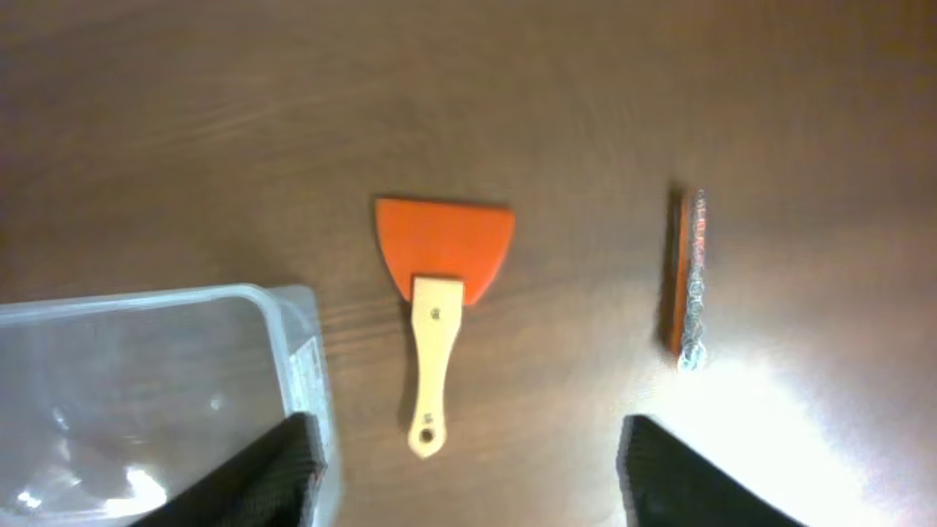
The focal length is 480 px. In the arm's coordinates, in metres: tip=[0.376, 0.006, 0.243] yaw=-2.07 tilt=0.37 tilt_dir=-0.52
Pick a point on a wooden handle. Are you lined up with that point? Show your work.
Wooden handle: at (437, 293)
Spot straight below the gripper: (463, 292)
Offset right in the image ~ -0.019 m
Offset up in the image ~ 0.000 m
Image right, in the arm's axes = (cos(yaw), sin(yaw)) = (cos(-2.07), sin(-2.07)) = (-0.479, -0.878)
Image up, in the arm's axes = (-sin(yaw), cos(yaw)) = (0.878, -0.479)
Move = offset right * image right + offset up * image up = -0.019 * (-0.479, -0.878) + 0.000 * (0.878, -0.479) = (0.009, 0.017) m
New position = tip + move = (0.376, 0.006) + (0.009, 0.017) = (0.385, 0.023) m
Length of the move = sqrt(0.009**2 + 0.017**2) = 0.019 m
Lined up (within 0.02 m)? 0.019 < 0.02, so yes
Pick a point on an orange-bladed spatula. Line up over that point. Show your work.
Orange-bladed spatula: at (444, 239)
Spot straight below the gripper: (463, 292)
Offset right in the image ~ -0.014 m
Offset up in the image ~ 0.038 m
Image right, in the arm's axes = (cos(yaw), sin(yaw)) = (cos(-2.07), sin(-2.07)) = (-0.479, -0.878)
Image up, in the arm's axes = (-sin(yaw), cos(yaw)) = (0.878, -0.479)
Move = offset right * image right + offset up * image up = -0.014 * (-0.479, -0.878) + 0.038 * (0.878, -0.479) = (0.040, -0.006) m
New position = tip + move = (0.376, 0.006) + (0.040, -0.006) = (0.416, 0.000) m
Length of the move = sqrt(0.040**2 + (-0.006)**2) = 0.040 m
Already lined up (within 0.02 m)? 0.040 >= 0.02, so no
